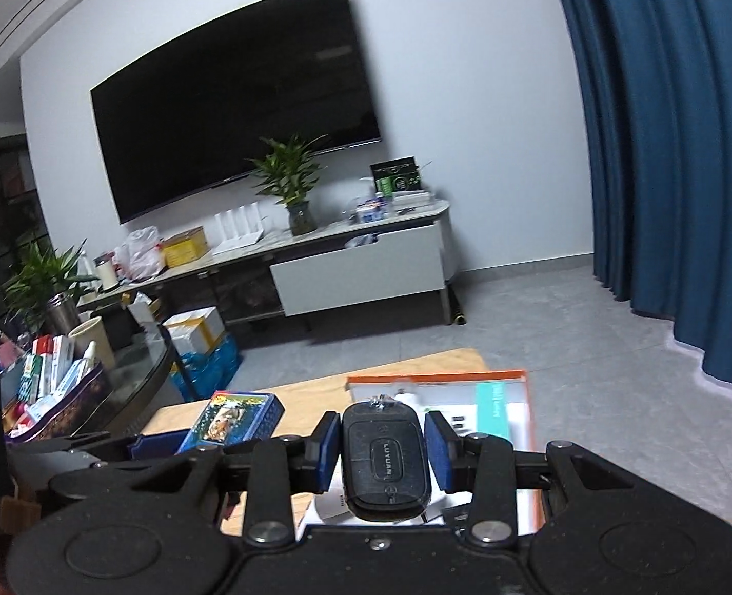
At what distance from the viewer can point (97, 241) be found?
173.7 centimetres

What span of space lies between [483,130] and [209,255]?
1.272 m

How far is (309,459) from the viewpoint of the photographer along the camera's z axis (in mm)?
95

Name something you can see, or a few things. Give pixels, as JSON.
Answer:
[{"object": "tray", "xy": [523, 411]}]

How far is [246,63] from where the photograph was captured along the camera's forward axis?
1.337 meters

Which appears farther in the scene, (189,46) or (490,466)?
(189,46)

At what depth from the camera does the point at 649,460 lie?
0.619 m

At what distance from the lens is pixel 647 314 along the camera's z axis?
1134 millimetres

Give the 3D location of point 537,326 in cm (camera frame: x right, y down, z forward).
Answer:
(60.9, 9.7, 126.4)

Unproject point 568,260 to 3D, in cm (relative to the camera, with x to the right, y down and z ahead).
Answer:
(93.8, -18.7, 161.0)

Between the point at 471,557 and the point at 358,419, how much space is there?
7.6 cm

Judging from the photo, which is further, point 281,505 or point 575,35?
point 575,35

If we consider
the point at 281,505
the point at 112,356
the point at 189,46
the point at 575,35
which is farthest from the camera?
the point at 189,46

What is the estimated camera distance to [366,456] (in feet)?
0.361

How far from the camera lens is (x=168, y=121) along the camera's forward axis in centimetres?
144.9

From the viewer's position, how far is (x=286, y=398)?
54.5 centimetres

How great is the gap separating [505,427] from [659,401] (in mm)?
810

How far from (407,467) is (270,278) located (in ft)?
4.522
